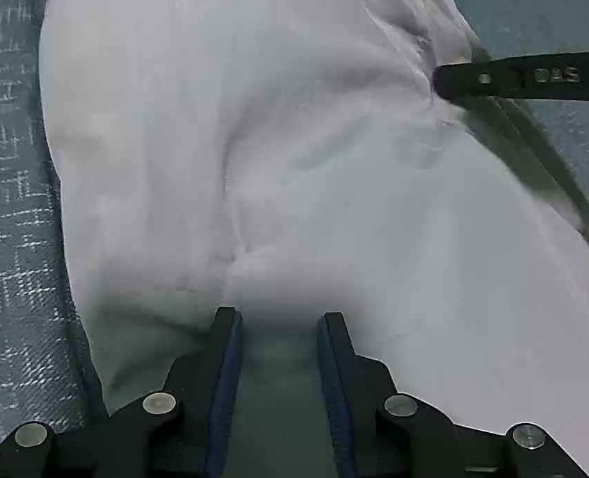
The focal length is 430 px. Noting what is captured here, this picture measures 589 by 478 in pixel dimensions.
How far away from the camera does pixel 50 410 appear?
112mm

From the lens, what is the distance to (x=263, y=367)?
13.0 cm

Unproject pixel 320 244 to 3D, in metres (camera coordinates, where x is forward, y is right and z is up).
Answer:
(0.150, 0.009, -0.002)

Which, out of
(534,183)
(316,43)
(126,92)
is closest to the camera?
(126,92)

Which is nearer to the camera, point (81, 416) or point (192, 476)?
point (192, 476)

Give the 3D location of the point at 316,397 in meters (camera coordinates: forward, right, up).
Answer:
(0.131, 0.007, -0.050)

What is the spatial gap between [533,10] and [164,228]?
0.53 meters

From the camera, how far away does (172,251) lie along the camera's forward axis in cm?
13.0

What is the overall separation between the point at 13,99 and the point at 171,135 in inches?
3.27

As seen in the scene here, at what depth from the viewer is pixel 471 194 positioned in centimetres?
18.5

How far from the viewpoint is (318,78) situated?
17.0 centimetres

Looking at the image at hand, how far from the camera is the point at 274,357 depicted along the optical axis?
5.19 inches

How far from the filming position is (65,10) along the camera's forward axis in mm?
147

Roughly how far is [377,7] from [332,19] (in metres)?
0.04

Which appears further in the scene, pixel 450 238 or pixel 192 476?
pixel 450 238

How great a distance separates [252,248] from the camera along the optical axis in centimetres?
14.2

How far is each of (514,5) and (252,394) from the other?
50.9cm
